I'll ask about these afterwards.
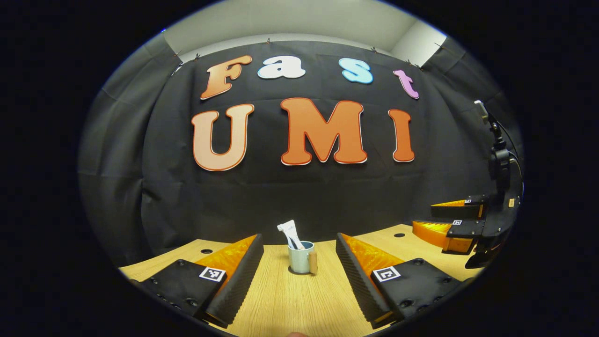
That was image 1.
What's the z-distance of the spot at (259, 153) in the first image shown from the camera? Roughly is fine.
I'd say 58 centimetres.
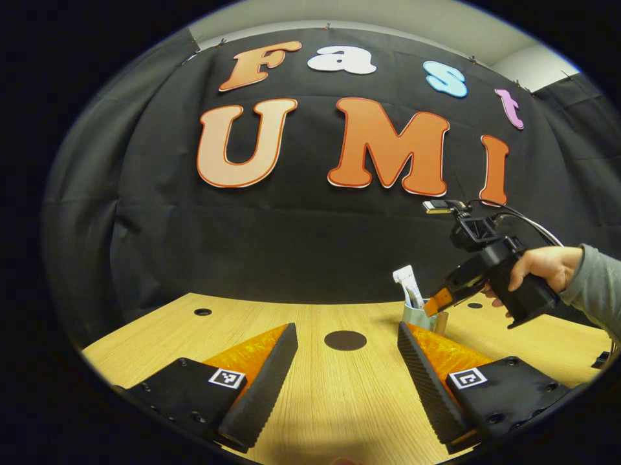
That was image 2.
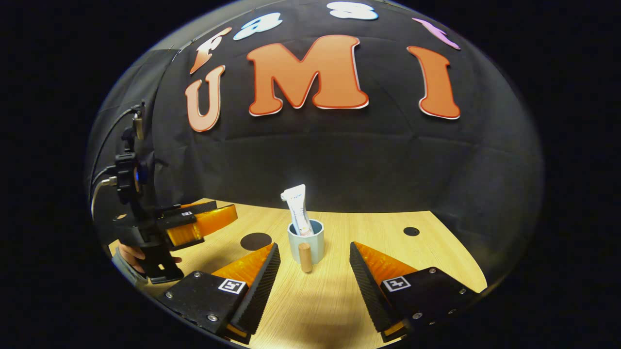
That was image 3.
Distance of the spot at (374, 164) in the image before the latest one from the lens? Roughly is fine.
Roughly 54 centimetres.
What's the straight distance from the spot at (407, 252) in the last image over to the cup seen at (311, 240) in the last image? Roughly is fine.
It comes to 24 centimetres.
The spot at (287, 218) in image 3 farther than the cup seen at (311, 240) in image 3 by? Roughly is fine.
24 centimetres.
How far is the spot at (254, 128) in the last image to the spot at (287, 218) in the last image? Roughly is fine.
~37 centimetres
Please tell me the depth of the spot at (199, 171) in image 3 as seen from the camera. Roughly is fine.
It's roughly 64 centimetres from the lens.
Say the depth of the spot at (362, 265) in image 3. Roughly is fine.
It's roughly 10 centimetres from the lens.
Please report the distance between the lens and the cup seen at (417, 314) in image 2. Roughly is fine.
38 centimetres from the camera.
